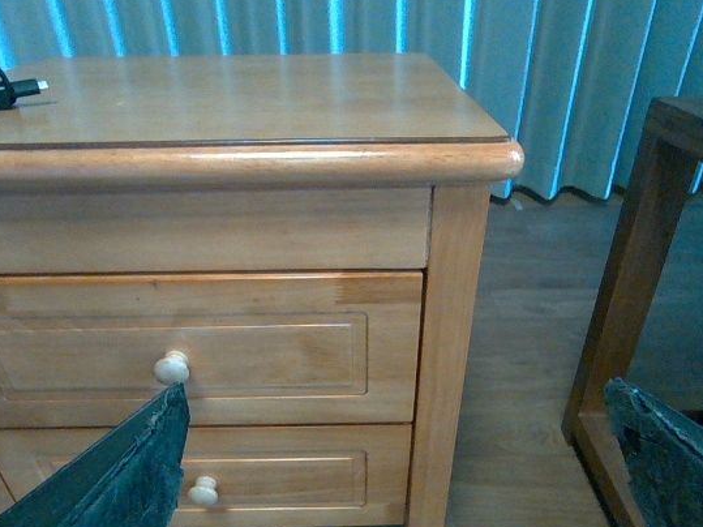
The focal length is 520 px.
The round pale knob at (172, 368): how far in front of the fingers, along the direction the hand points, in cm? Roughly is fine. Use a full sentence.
For the fingertips to be even with the round pale knob at (172, 368), the arm must advance 23 cm.
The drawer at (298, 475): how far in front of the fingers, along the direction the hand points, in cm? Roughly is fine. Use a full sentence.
For the fingertips to be even with the drawer at (298, 475), the arm must advance 25 cm.
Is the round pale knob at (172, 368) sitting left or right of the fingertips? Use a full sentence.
Relative to the end effector, the round pale knob at (172, 368) falls on the left.
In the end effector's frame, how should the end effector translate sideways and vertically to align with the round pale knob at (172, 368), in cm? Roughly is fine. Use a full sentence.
In the tool frame, pointing the fingers straight at the round pale knob at (172, 368) calls for a shift of 14 cm left and 18 cm down.
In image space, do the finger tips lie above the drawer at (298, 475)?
Yes.
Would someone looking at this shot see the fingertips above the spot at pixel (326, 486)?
Yes.
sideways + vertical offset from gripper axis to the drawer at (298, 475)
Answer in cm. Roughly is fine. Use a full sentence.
To line the gripper up with the drawer at (298, 475) in its own frame, it should move 6 cm left and 32 cm down.
